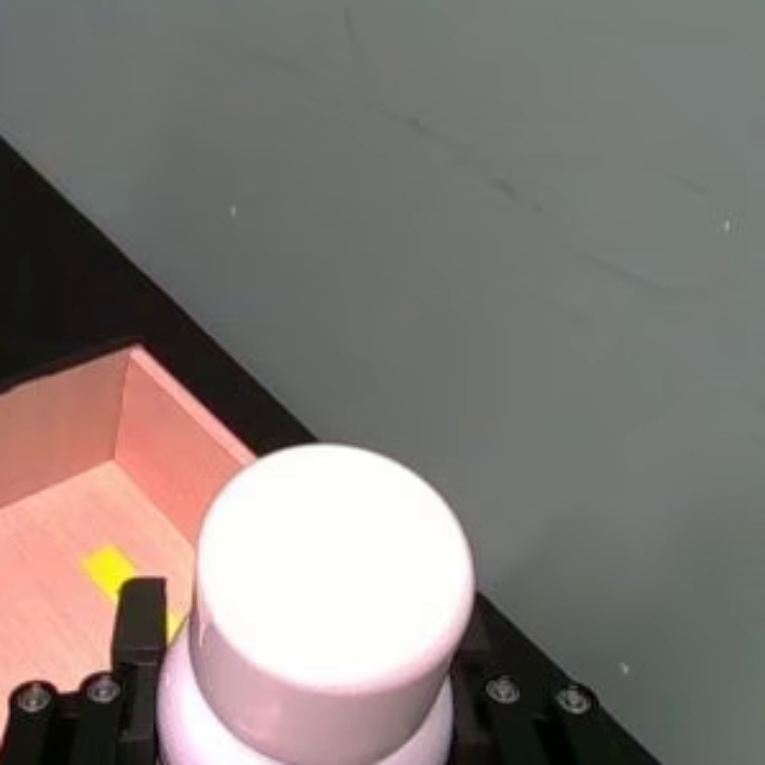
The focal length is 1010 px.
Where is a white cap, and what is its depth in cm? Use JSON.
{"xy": [333, 589], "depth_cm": 11.8}
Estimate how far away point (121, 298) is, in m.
0.604
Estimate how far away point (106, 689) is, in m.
0.140
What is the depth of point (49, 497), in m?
0.358
